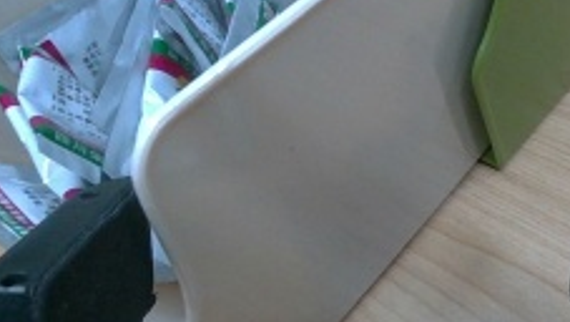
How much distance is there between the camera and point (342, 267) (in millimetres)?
152

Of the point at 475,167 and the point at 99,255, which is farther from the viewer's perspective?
the point at 475,167

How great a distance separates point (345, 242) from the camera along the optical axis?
0.478 feet

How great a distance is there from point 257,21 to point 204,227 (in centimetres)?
10.4

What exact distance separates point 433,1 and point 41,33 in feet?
0.45

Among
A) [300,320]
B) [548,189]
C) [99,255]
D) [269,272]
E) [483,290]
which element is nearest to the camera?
[99,255]

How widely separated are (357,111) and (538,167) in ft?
0.38

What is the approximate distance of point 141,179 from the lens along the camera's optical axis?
0.266 feet

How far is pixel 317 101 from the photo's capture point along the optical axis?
4.17 inches

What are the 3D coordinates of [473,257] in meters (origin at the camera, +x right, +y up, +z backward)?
(0.063, -0.033, -0.179)

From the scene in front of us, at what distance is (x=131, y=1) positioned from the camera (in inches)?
8.13

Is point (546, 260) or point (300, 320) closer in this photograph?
point (300, 320)

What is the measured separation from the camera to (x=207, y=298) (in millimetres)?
107

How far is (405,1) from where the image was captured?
0.11 meters

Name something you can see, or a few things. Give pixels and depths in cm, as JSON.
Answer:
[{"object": "drawer wall", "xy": [317, 134], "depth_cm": 11.1}]

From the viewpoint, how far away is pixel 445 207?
19.6cm

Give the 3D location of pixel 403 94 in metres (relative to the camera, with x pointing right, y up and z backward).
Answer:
(0.028, 0.016, -0.130)
